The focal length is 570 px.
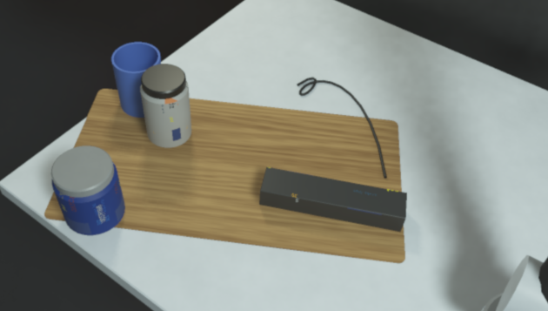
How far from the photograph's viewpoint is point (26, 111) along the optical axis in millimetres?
2154

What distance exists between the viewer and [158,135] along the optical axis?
2.836 ft

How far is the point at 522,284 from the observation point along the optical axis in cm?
61.7

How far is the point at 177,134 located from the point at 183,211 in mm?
125

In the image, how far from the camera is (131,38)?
97.69 inches

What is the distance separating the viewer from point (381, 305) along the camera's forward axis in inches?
28.98

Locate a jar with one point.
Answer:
(166, 104)

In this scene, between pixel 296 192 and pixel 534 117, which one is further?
pixel 534 117

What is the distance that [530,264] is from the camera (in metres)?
0.629

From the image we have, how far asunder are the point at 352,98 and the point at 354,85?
0.120 ft

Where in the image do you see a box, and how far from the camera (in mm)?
(334, 199), 801 mm

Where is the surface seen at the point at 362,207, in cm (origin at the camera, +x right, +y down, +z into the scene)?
(12.1, 7.2, 79.4)

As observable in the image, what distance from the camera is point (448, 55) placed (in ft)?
3.554

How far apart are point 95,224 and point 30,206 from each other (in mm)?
123

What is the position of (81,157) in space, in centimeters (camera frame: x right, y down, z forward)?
(-25.2, 0.2, 73.7)

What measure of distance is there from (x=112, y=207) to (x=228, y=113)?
27.7 cm

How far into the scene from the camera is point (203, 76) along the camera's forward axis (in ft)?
3.304
